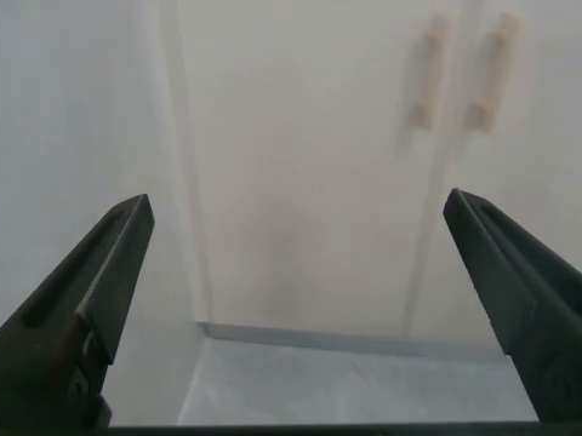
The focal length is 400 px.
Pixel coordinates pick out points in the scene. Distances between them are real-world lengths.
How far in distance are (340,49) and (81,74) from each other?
33.6cm

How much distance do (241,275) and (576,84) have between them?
613mm

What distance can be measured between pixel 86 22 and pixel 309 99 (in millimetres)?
307

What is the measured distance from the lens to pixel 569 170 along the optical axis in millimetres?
625

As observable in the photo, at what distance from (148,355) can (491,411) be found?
678 millimetres

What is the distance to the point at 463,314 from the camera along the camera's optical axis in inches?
31.12

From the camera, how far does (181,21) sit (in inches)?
21.52

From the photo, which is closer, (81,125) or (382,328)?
(81,125)

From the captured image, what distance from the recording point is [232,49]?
0.562m

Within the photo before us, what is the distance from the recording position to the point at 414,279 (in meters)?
0.752

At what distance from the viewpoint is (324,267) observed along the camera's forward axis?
0.749 m

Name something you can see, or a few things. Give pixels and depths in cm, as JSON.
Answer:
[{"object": "double cabinet doors", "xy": [309, 181], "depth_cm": 66.0}]

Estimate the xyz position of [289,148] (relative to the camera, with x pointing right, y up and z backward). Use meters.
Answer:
(-0.003, 0.111, -0.633)

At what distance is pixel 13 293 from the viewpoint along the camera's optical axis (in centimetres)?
35.0

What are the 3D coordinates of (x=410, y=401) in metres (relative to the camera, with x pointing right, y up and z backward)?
(0.246, -0.378, -0.812)

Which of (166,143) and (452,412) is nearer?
(166,143)

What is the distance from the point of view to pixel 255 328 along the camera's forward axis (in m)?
0.878

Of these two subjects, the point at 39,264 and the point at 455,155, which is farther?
the point at 455,155
